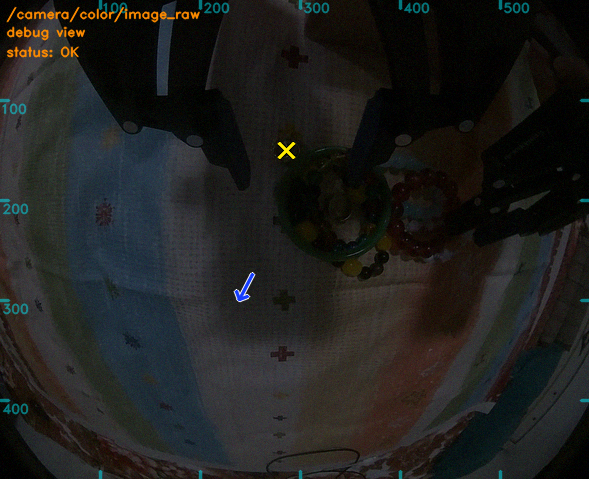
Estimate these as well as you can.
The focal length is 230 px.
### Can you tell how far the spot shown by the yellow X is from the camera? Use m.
0.132 meters

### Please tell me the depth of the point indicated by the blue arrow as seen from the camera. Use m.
0.149 meters

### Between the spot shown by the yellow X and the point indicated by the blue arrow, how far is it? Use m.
0.103 meters

